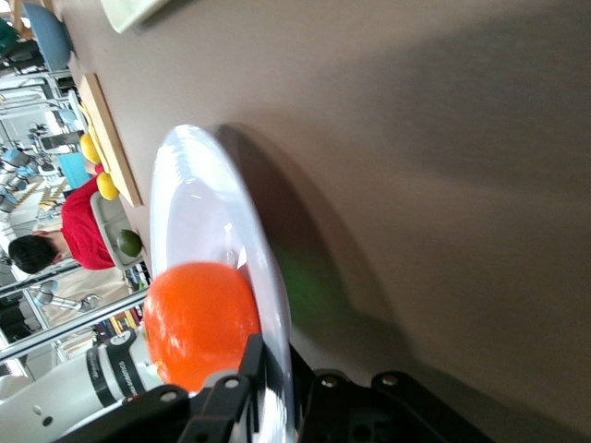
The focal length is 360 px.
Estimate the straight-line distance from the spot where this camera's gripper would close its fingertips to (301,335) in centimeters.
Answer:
4.9

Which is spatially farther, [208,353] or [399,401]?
[208,353]

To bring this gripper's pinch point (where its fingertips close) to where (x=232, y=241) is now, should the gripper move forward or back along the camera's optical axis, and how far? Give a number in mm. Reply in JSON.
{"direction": "forward", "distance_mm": 52}

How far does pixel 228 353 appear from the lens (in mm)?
160

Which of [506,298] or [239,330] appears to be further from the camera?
[239,330]

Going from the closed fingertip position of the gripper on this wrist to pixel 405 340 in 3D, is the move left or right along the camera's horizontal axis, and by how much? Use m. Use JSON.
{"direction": "right", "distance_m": 0.049}

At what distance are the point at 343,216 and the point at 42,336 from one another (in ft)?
4.962

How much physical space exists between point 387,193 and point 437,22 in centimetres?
4.7

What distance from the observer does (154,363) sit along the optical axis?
17.7 cm

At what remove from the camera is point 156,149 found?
0.385 meters

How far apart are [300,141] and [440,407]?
0.101 meters

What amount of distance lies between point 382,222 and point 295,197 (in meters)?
0.053

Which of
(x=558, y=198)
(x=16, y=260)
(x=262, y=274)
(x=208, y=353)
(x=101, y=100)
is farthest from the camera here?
(x=16, y=260)

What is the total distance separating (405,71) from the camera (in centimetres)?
8.9

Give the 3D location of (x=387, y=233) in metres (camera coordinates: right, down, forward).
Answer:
(0.029, 0.003, 0.116)

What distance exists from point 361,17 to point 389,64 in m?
0.015

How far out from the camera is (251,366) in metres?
0.130

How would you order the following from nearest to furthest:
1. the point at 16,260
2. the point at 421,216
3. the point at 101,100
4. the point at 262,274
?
the point at 421,216 → the point at 262,274 → the point at 101,100 → the point at 16,260

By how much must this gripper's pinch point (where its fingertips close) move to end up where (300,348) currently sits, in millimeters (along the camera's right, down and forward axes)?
(12, 18, 56)

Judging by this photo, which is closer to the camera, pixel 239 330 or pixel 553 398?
pixel 553 398

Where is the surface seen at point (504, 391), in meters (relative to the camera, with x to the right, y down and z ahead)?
(0.057, 0.046, 0.097)

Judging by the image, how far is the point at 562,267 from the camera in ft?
0.240

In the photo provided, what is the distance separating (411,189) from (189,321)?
11.7 cm

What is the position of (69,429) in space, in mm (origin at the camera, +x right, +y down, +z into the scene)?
(-384, 348, 596)

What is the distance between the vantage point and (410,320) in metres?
0.121

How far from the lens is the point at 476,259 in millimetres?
90

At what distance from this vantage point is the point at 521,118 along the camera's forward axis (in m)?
0.070
